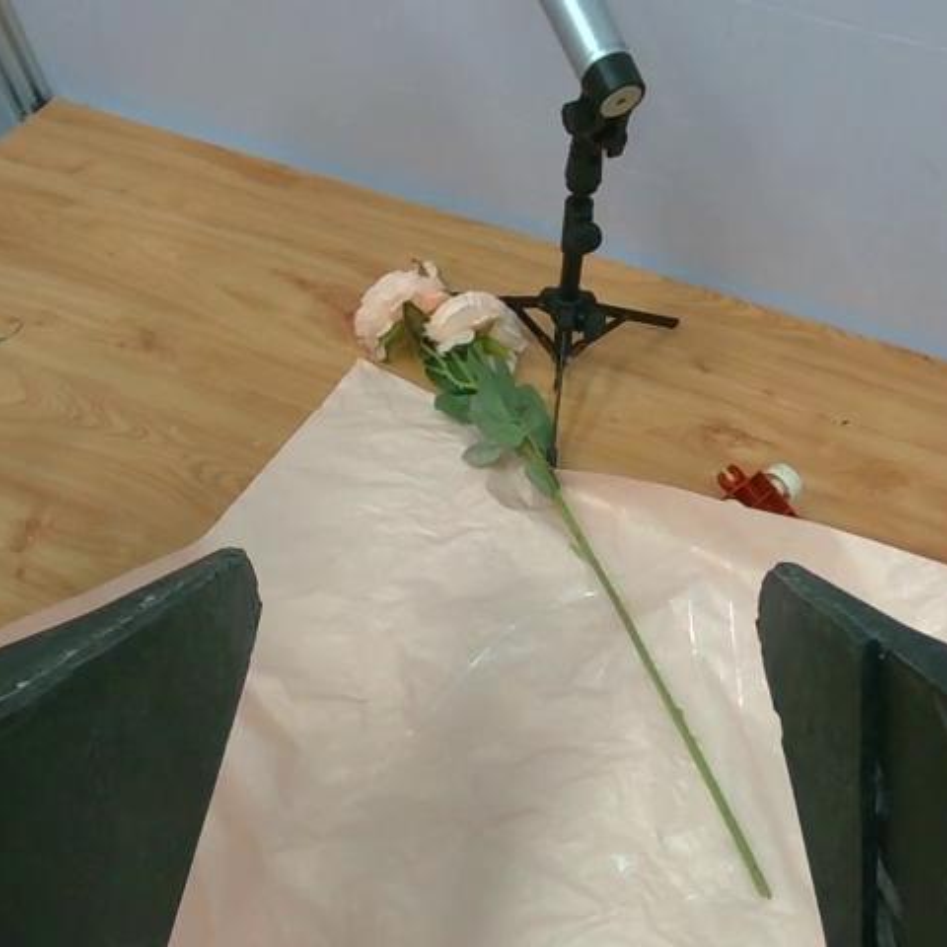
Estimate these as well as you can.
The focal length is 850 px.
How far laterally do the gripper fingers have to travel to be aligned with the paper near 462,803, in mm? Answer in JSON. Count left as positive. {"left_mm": 37}
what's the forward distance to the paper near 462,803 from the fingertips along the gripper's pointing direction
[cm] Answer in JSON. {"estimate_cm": 7.8}
